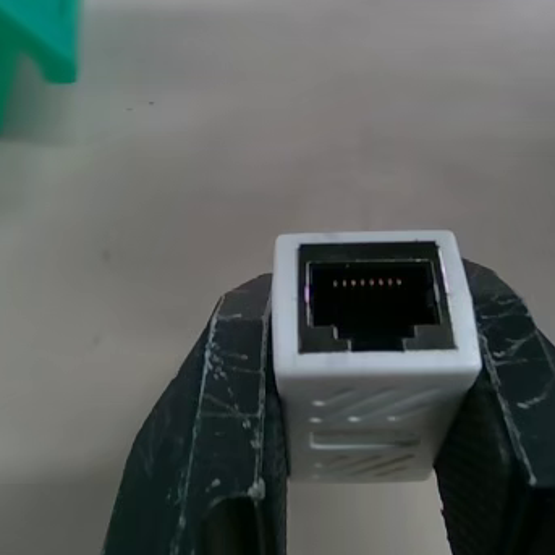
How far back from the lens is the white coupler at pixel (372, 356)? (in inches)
The camera is separated from the white coupler at pixel (372, 356) by 2.7 inches.
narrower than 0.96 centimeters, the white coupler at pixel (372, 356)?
no
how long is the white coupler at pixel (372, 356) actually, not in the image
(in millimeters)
The object referred to as the white coupler at pixel (372, 356) is roughly 32 millimeters long.
